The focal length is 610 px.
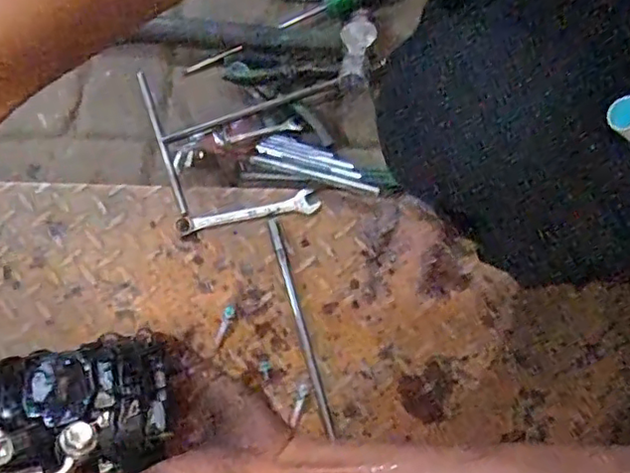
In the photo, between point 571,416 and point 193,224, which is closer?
point 571,416

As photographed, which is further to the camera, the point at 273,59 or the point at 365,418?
the point at 273,59

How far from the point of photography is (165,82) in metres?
0.715

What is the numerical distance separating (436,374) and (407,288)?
94 mm

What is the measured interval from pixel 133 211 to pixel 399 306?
1.050ft

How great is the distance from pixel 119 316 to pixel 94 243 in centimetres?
9.0

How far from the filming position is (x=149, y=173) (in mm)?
721

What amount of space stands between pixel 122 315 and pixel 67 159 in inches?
7.91

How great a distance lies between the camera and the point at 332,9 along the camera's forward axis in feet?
2.420

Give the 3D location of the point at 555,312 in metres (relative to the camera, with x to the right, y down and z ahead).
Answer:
(0.251, 0.079, 0.641)

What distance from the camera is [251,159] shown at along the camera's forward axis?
2.242ft

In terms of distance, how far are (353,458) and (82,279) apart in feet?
1.510

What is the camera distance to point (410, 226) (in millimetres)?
674

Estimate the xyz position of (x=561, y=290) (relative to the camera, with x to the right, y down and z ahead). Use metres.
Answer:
(0.258, 0.057, 0.641)

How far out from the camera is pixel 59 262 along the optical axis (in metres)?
0.701

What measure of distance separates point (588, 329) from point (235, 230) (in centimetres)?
38.9

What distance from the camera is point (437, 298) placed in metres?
0.660

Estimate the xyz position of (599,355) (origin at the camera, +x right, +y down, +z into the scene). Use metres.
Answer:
(0.290, 0.121, 0.626)

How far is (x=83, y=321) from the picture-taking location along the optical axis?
2.244ft

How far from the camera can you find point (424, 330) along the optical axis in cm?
65.4
